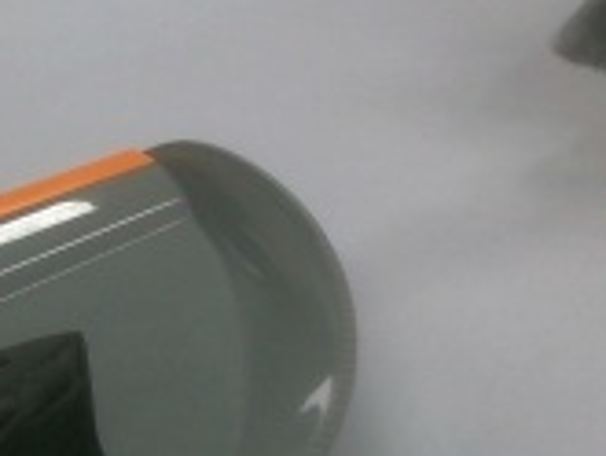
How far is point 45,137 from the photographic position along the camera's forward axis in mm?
271

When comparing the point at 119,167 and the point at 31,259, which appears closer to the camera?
the point at 31,259

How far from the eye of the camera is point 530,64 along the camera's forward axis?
0.334m

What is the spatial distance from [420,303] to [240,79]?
0.129 metres

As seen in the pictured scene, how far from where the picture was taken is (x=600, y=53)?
0.245 m

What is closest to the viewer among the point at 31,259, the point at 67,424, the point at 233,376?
the point at 67,424

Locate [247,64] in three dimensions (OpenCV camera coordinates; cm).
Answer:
(-2.0, -6.2, 31.9)

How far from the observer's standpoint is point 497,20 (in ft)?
1.193

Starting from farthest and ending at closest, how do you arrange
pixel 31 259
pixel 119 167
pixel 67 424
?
pixel 119 167, pixel 31 259, pixel 67 424

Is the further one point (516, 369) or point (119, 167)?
point (119, 167)

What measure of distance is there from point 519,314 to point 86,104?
165 mm

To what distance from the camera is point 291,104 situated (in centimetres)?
29.7

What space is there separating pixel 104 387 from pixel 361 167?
0.118 metres

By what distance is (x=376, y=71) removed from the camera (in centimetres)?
32.0

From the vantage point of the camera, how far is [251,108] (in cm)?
29.3

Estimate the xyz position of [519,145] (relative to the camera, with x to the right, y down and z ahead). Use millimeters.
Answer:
(78, -29, 285)

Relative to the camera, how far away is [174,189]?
9.53 inches

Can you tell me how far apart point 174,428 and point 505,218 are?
126mm

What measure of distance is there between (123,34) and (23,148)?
0.272 feet

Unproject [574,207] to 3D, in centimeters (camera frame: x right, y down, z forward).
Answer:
(9.0, -0.7, 25.7)

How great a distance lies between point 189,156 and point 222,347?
0.065 meters

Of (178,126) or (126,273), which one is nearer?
(126,273)

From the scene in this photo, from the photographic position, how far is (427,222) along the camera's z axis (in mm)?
247
